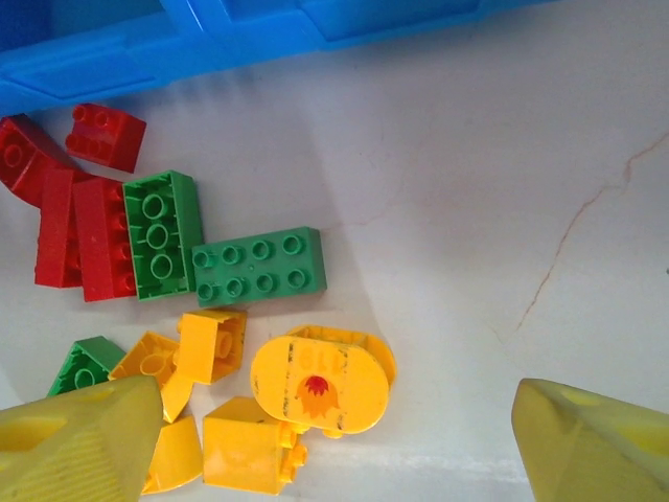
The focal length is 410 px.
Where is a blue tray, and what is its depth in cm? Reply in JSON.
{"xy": [68, 51], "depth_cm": 18.8}
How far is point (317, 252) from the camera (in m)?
0.203
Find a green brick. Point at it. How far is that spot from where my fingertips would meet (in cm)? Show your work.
Where the fingertips would meet: pixel (338, 397), depth ≈ 9.4 cm
Green brick: pixel (277, 264), depth ≈ 19.7 cm
Forward = object depth - fingertip depth = 19.7 - 9.4 = 10.3 cm
Right of the fingertips ≈ -2.8 cm
Down from the fingertips ≈ -2.7 cm
Total distance = sqrt(forward^2 + right^2 + down^2) = sqrt(10.3^2 + (-2.8)^2 + (-2.7)^2) = 11.0 cm
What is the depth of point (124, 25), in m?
0.180
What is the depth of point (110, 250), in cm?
20.9
